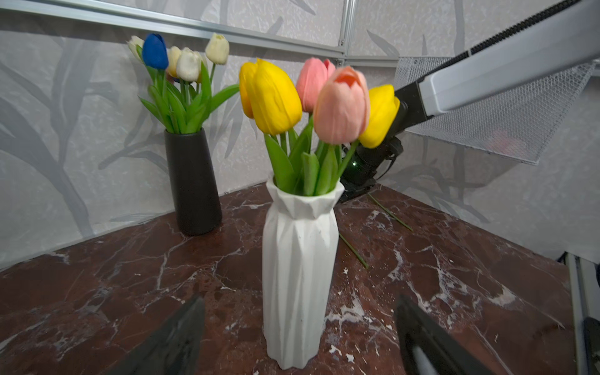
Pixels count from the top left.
Toward the white vase at pixel column 301, row 233, how far does the green stem at pixel column 347, row 242 need to go in each camera direction: left/right, up/down, forward/back? In m, please. Positive means right and up and forward.
Answer:
(-0.109, +0.082, -0.298)
Would getting the black vase at pixel column 197, row 202 to the flower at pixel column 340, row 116 involve moving it closer to the camera or farther from the camera?
Answer:
closer
Is the miss distance between the gripper's straight path and the flower at most 0.034 metres? (yes/no)
Answer:
No
If a person nudged the black vase at pixel column 197, row 202 into line with the gripper, toward which side of the image would they nudge it?
Answer:
right
To put the flower at the black vase at pixel column 197, row 202, which way in the frame must it move? Answer with up or down.
Answer:
down
